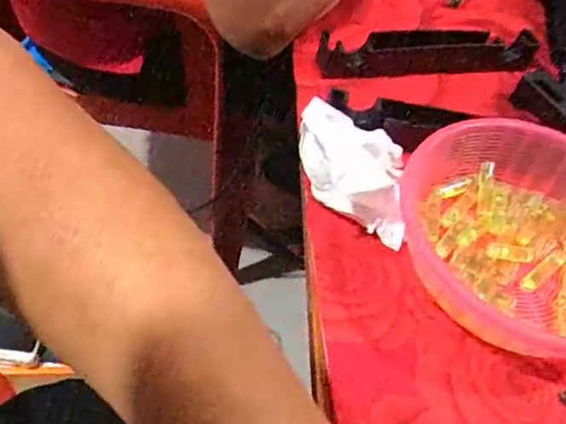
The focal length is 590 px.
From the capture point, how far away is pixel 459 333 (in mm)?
348

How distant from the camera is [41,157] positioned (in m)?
0.201

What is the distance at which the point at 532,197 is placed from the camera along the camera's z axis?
1.373 feet

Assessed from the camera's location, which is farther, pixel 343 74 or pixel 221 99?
pixel 221 99

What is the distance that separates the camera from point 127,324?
182mm

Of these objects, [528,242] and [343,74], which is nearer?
[528,242]

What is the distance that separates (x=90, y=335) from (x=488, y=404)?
234 mm

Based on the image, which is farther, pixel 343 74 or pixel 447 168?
pixel 343 74

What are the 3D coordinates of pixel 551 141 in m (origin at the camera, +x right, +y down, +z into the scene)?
(0.184, -0.048, 0.405)

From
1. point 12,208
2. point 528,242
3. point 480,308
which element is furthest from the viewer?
point 528,242

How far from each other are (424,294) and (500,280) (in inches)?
2.18

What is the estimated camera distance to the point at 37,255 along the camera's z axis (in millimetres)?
189

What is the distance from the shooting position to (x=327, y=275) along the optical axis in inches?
14.27

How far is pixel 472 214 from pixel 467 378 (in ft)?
0.390

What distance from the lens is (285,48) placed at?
1.604 feet

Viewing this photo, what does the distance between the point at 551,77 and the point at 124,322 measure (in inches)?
18.30

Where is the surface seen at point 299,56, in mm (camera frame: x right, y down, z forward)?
(13, -126, 477)

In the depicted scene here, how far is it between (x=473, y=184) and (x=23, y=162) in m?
0.313

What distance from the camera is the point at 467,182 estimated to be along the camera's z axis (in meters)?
0.418

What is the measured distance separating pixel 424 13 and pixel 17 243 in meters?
0.476

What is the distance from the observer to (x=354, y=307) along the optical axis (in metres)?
0.354

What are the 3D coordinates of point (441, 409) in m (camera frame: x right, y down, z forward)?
(0.087, 0.109, 0.322)

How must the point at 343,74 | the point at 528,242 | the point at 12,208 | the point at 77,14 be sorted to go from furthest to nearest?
the point at 77,14, the point at 343,74, the point at 528,242, the point at 12,208
